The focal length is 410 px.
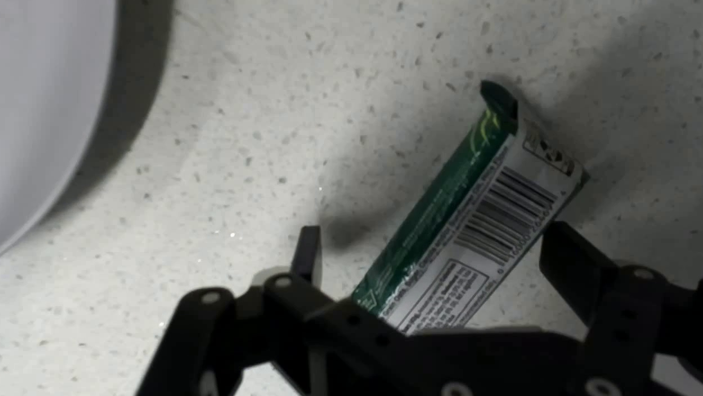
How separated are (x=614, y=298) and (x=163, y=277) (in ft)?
0.513

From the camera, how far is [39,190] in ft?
0.436

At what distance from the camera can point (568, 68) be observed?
146mm

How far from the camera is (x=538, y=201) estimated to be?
14.3 cm

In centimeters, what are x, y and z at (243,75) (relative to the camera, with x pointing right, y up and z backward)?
(-3.6, 4.1, -13.7)

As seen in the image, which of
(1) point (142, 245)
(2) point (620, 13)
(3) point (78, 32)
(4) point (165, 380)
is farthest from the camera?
(1) point (142, 245)

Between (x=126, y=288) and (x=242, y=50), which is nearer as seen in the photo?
(x=242, y=50)

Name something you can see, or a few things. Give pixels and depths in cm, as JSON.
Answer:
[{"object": "green-wrapped bar", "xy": [474, 220], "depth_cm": 14.3}]

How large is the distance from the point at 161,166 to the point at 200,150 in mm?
16

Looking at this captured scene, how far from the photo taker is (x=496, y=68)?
14.4 centimetres

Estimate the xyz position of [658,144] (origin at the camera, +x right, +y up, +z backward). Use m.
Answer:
(0.122, 0.021, -0.162)

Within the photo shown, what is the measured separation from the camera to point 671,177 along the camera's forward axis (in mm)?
169

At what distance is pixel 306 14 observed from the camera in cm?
13.1

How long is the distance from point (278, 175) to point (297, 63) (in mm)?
41

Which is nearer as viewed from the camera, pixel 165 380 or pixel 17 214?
pixel 165 380

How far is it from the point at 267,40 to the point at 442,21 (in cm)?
5.8

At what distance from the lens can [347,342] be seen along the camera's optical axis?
0.083m

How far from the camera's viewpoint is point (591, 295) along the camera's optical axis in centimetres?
12.6
